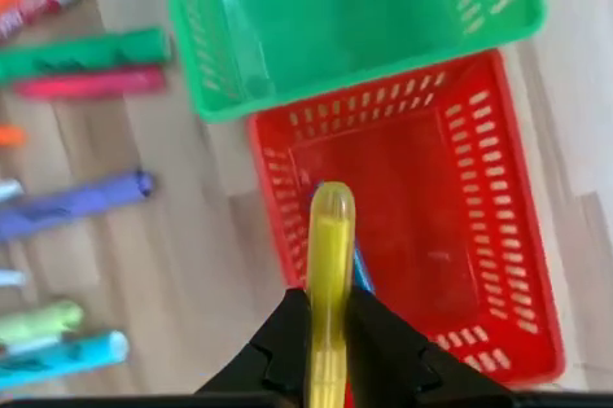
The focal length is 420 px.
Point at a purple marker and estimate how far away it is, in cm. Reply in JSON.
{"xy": [13, 222], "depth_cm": 24.2}
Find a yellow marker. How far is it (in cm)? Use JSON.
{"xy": [332, 202], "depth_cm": 9.7}
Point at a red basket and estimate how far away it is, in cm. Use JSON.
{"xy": [410, 135], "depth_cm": 23.5}
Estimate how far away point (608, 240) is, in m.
0.239
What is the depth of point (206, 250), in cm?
25.3
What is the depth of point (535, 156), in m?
0.235
